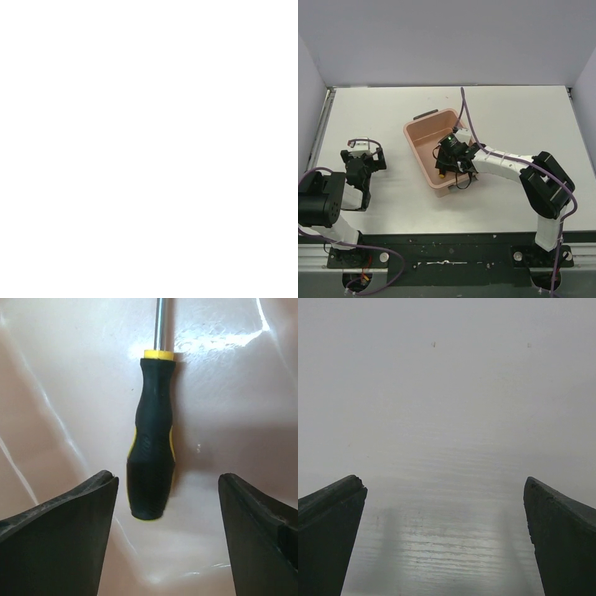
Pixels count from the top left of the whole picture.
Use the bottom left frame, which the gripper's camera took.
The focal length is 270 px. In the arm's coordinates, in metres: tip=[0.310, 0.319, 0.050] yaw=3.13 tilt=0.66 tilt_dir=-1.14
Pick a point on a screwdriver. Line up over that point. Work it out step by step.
Screwdriver: pixel (153, 434)
Where the gripper would land: (176, 468)
Error right in the image ≈ -0.012 m
Error up in the image ≈ 0.022 m
Image right, in the arm's axes = (cos(yaw), sin(yaw)) = (cos(3.13), sin(3.13)) = (-1.000, 0.012)
Image up, in the arm's axes = (-sin(yaw), cos(yaw)) = (-0.012, -1.000)
Move = error right × image right + error up × image up = -0.012 × (-1.000, 0.012) + 0.022 × (-0.012, -1.000) = (0.012, -0.022) m
Target = tip + move = (0.310, 0.319) + (0.012, -0.022) = (0.322, 0.297) m
Distance to move = √(0.012² + (-0.022)²) = 0.025 m
Lined up before the move (within 0.02 m)? 0.025 ≥ 0.02, so no
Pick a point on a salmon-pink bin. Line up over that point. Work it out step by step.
Salmon-pink bin: pixel (295, 410)
Where the gripper would land: (176, 468)
Error right in the image ≈ 0.064 m
Error up in the image ≈ 0.038 m
Image right, in the arm's axes = (cos(yaw), sin(yaw)) = (cos(3.13), sin(3.13)) = (-1.000, 0.012)
Image up, in the arm's axes = (-sin(yaw), cos(yaw)) = (-0.012, -1.000)
Move = error right × image right + error up × image up = 0.064 × (-1.000, 0.012) + 0.038 × (-0.012, -1.000) = (-0.064, -0.037) m
Target = tip + move = (0.310, 0.319) + (-0.064, -0.037) = (0.246, 0.282) m
Distance to move = √((-0.064)² + (-0.037)²) = 0.074 m
Lined up before the move (within 0.02 m)? 0.074 ≥ 0.02, so no
